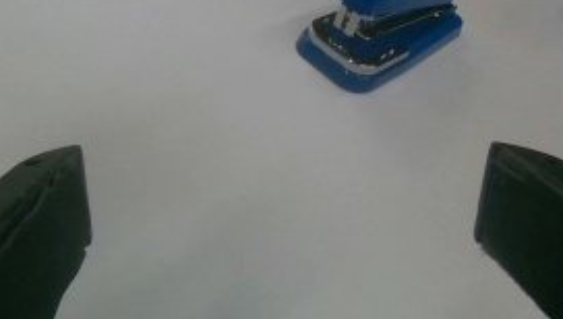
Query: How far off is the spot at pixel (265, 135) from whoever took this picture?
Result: 9.2 inches
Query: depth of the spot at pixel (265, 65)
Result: 10.6 inches
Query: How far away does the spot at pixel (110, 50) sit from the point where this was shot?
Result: 9.7 inches
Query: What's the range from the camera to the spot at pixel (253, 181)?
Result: 8.4 inches
